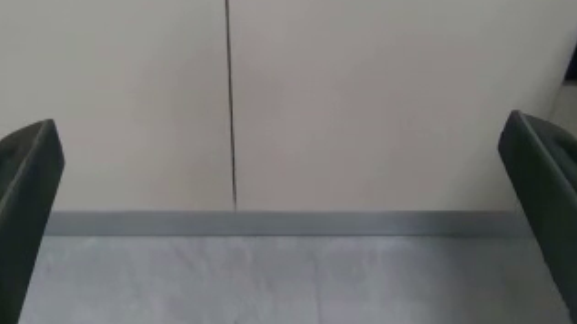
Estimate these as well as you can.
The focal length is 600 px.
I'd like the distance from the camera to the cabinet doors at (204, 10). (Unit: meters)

Seen from the camera, the cabinet doors at (204, 10) lies at a depth of 0.666 m.

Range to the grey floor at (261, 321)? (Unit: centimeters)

Relative to the camera, the grey floor at (261, 321) sits at a depth of 89.0 cm.

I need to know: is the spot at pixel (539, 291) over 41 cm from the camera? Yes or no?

Yes.

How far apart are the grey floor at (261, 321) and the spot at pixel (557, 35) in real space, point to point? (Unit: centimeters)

The 3D distance between the grey floor at (261, 321) and the spot at pixel (557, 35) comes to 55.2 cm.

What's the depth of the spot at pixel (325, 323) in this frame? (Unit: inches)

Along the camera's viewing axis, the spot at pixel (325, 323) is 35.2 in out.

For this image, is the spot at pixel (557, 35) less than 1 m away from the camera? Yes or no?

Yes.

